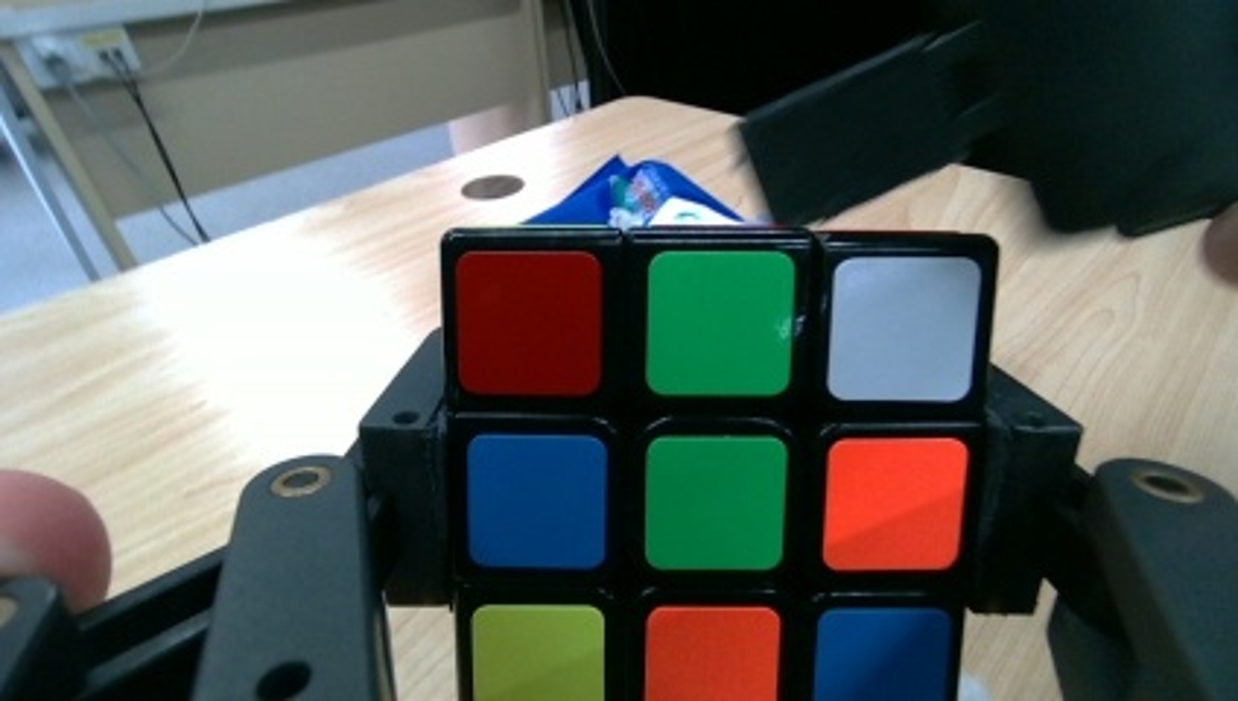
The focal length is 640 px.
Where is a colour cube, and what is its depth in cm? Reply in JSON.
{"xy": [716, 389], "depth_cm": 7.2}
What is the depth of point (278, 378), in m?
0.312
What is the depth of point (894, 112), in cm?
11.7
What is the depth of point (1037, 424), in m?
0.071
